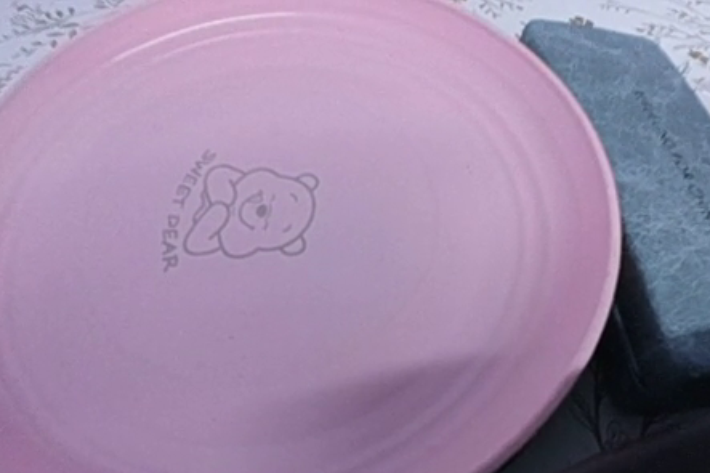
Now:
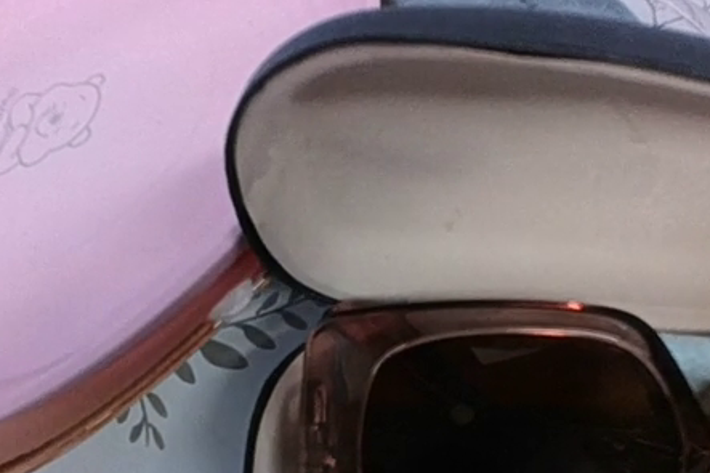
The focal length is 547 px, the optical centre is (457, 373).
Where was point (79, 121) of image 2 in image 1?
[289, 224]
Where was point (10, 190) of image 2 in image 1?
[211, 275]
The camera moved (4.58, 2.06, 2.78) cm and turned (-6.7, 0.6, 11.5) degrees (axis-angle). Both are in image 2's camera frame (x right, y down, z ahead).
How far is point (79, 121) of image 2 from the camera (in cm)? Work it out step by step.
Same point in image 1: (289, 224)
Lens distortion: too large to triangulate
Depth by eye ≈ 11.6 cm
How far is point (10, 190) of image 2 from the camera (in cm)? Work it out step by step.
Same point in image 1: (211, 275)
Lens distortion: too large to triangulate
Depth by eye ≈ 10.8 cm
